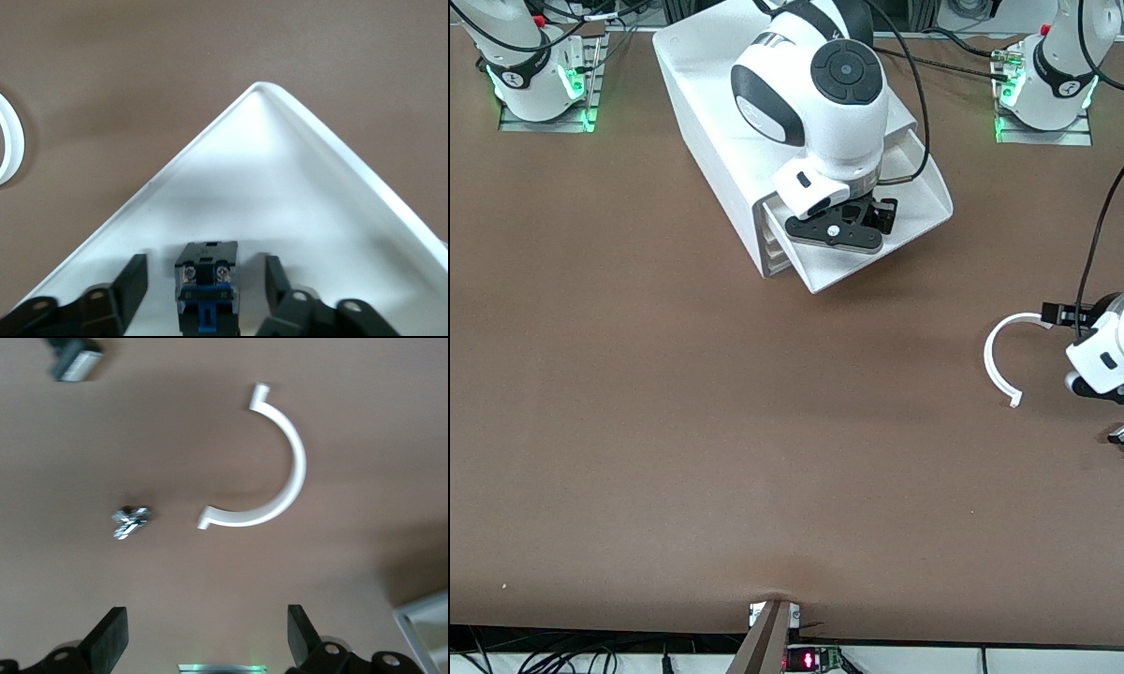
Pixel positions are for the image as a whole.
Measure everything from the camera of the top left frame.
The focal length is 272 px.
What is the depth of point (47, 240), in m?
0.402
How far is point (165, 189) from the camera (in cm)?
16.8
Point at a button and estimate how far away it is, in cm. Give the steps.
Pixel: (206, 290)
Opposite edges: (175, 288), (238, 288)
Apparent span = 238 - 175 = 63 px
Actual span ~ 3.1 cm
Distance = focal length * actual span / apparent span = 272 * 3.1 / 63 = 13.4 cm
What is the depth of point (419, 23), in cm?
31.9
